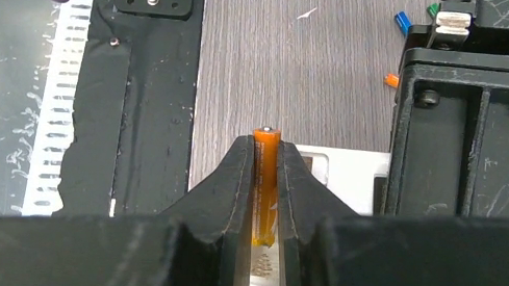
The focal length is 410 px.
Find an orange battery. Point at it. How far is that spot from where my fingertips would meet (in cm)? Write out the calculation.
Where the fingertips would meet: at (265, 147), depth ≈ 14.9 cm
Orange battery: at (268, 137), depth ≈ 13.2 cm
Forward = object depth - fingertip depth = 13.2 - 14.9 = -1.7 cm
Right of the fingertips ≈ 0.1 cm
Down from the fingertips ≈ -0.5 cm
Distance = √(forward² + right² + down²) = √((-1.7)² + 0.1² + (-0.5)²) = 1.8 cm
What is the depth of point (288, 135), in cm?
36.4
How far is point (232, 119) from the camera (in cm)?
36.2
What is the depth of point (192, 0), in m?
0.379
